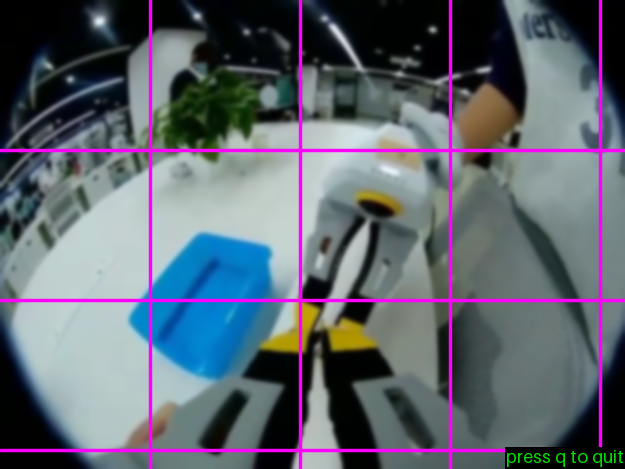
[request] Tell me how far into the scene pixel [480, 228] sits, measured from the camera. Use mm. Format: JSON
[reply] {"answer_mm": 235}
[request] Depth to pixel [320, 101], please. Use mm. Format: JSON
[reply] {"answer_mm": 5382}
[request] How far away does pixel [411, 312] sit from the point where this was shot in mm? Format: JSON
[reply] {"answer_mm": 228}
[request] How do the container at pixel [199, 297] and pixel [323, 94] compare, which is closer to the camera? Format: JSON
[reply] {"answer": "container at pixel [199, 297]"}
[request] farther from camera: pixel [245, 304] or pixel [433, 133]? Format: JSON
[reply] {"answer": "pixel [245, 304]"}
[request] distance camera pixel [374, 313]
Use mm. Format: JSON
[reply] {"answer_mm": 230}
